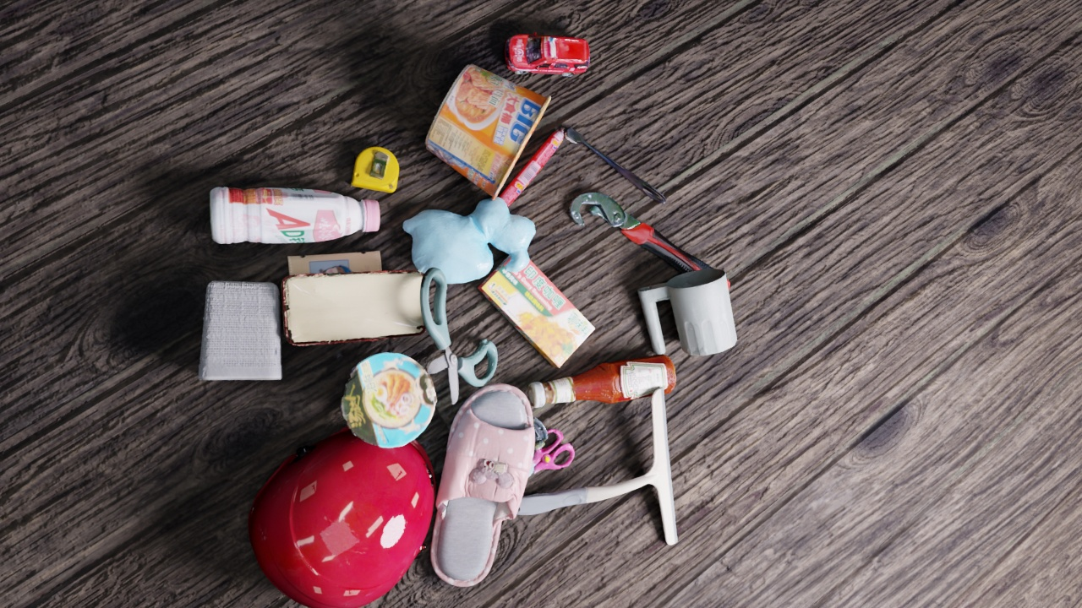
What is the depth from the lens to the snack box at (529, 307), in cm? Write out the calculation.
Opposite edges: (498, 268), (577, 350)
Physical size parallel to the image plane ≈ 15.6 cm
Size in pixels = √((577 - 498)² + (350 - 268)²) = 114 px
Focal length ≈ 780 px
Distance from the camera = focal length × physical size / size in pixels = 780 × 15.6 / 114 = 106.7 cm
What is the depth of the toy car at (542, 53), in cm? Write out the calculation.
Opposite edges: (505, 53), (589, 57)
Physical size parallel to the image plane ≈ 11.6 cm
Size in pixels = √((589 - 505)² + (57 - 53)²) = 84 px
Distance from the camera = focal length × physical size / size in pixels = 780 × 11.6 / 84 = 107.7 cm
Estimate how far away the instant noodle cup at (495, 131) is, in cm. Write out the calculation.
Opposite edges: (510, 81), (457, 172)
Physical size parallel to the image plane ≈ 13.4 cm
Size in pixels = √((510 - 457)² + (172 - 81)²) = 105 px
Distance from the camera = focal length × physical size / size in pixels = 780 × 13.4 / 105 = 99.5 cm
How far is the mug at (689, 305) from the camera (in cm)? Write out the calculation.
Opposite edges: (642, 310), (733, 311)
Physical size parallel to the image plane ≈ 12.8 cm
Size in pixels = √((733 - 642)² + (311 - 310)²) = 91 px
Distance from the camera = focal length × physical size / size in pixels = 780 × 12.8 / 91 = 109.7 cm
